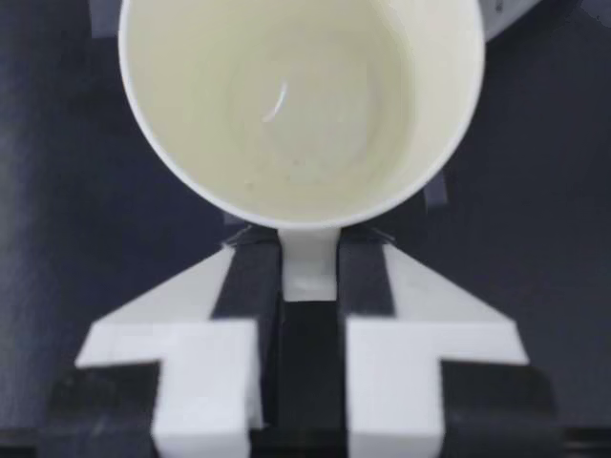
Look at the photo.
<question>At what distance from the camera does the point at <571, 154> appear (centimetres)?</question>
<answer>In this image, the depth of the point at <571, 154> is roughly 27.2 centimeters.</answer>
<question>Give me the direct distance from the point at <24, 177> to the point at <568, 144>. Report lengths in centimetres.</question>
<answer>Taking depth into account, the point at <24, 177> and the point at <568, 144> are 24.1 centimeters apart.</answer>
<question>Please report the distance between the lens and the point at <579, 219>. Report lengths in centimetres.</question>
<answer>The range from the camera to the point at <579, 219> is 27.1 centimeters.</answer>
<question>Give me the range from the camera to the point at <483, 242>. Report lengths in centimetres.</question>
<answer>From the viewpoint of this photo, the point at <483, 242> is 27.0 centimeters away.</answer>
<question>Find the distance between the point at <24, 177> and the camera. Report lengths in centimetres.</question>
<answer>The point at <24, 177> lies at roughly 26.5 centimeters from the camera.</answer>
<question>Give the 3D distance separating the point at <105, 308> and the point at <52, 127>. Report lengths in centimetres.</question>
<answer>The segment joining the point at <105, 308> and the point at <52, 127> has a length of 8.3 centimeters.</answer>
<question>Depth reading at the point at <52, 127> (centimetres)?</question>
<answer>The z-distance from the camera to the point at <52, 127> is 26.6 centimeters.</answer>
